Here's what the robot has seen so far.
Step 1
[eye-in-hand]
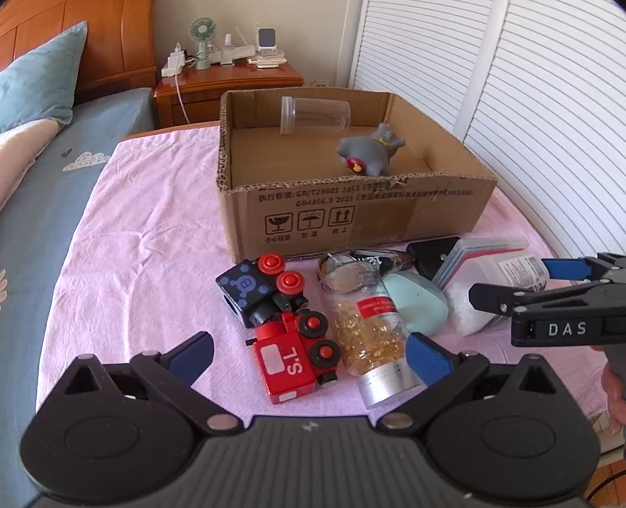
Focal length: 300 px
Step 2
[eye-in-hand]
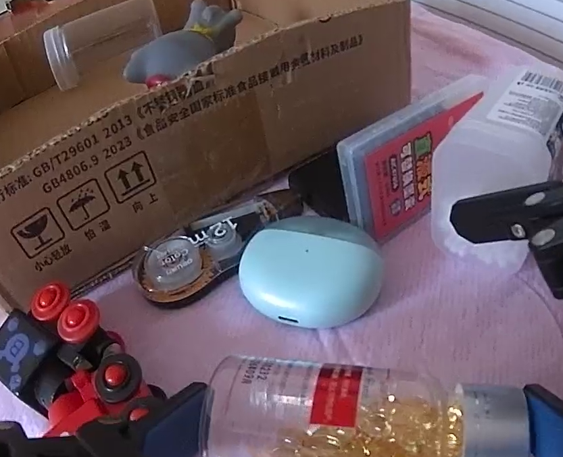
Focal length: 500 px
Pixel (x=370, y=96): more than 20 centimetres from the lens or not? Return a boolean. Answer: True
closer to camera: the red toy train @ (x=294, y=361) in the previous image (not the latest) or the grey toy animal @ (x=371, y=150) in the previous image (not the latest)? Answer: The red toy train
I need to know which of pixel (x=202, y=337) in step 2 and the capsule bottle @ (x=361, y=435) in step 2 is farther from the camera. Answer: Pixel (x=202, y=337) in step 2
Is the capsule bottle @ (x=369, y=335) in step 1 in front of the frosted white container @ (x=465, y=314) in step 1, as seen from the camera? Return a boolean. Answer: True
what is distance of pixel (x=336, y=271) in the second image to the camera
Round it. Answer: Roughly 19 centimetres
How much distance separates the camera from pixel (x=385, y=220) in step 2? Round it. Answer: Roughly 22 centimetres
